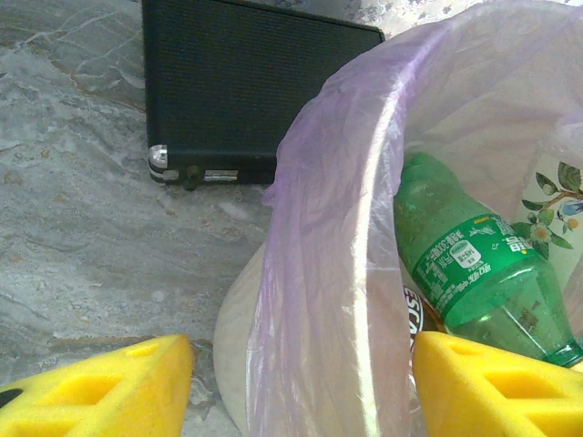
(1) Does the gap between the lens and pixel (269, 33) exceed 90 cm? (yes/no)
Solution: no
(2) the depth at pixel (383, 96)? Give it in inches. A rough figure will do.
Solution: 3 in or so.
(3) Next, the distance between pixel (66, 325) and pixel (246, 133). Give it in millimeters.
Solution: Close to 231 mm.
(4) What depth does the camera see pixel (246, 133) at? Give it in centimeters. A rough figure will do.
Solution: The camera is 35 cm from pixel (246, 133).
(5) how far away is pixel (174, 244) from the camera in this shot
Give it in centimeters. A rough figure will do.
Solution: The camera is 35 cm from pixel (174, 244).
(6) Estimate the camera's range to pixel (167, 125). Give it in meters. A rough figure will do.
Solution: Roughly 0.32 m from the viewpoint.
